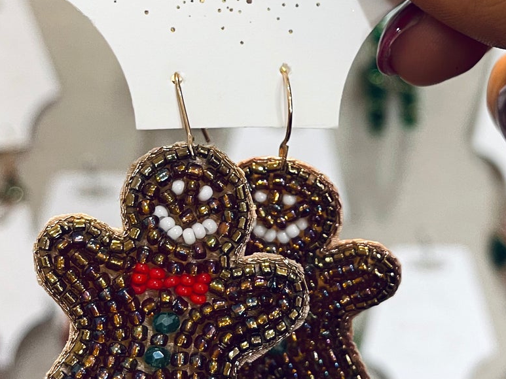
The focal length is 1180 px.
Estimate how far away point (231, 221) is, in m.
0.169
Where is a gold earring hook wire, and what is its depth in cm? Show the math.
Pixel: (289, 112)
Edge pixels: (285, 160), (287, 64)
Size in pixels = √((287 - 285)² + (160 - 64)²) = 96 px
Actual size ≈ 1.5 cm
Depth = focal length × actual size / size in pixels = 1180 × 1.5 / 96 = 18.4 cm
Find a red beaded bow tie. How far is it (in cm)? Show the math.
Pixel: (170, 281)
Edge pixels: (131, 276), (207, 288)
Size in pixels = √((207 - 131)² + (288 - 276)²) = 77 px
Actual size ≈ 1.1 cm
Depth = focal length × actual size / size in pixels = 1180 × 1.1 / 77 = 16.9 cm
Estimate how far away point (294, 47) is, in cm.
17.4
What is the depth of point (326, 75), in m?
0.175
